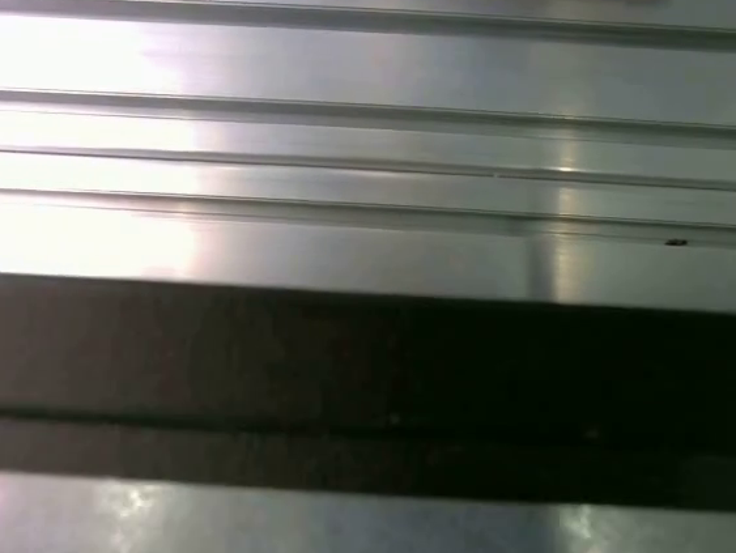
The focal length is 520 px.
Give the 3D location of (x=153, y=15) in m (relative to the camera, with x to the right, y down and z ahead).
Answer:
(-0.087, -0.107, 0.211)

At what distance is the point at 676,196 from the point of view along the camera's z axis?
20.8cm

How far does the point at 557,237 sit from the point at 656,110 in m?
0.064

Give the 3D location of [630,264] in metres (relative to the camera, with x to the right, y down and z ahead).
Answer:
(0.106, -0.005, 0.207)

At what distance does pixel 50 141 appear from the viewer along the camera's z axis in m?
0.211

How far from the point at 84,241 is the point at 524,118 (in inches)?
7.31

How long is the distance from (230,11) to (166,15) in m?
0.026

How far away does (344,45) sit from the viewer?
0.686 feet

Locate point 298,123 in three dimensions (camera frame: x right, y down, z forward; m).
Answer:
(-0.028, -0.062, 0.210)

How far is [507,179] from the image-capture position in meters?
0.209

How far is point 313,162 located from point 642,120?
13.3 centimetres

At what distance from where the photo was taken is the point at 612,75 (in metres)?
0.207

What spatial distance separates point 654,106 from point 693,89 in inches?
0.67

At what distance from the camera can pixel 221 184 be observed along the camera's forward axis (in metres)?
0.211

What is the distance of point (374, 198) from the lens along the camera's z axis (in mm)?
209

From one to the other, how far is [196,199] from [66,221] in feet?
0.179

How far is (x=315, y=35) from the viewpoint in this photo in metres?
0.209

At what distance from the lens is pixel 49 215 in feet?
0.693
